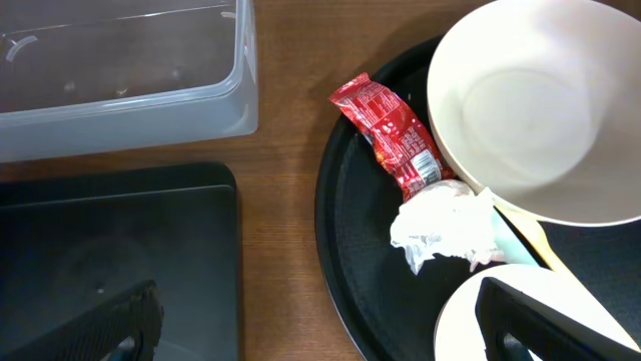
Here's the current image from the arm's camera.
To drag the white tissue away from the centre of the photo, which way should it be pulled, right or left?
right
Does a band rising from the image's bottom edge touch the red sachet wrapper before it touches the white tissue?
no
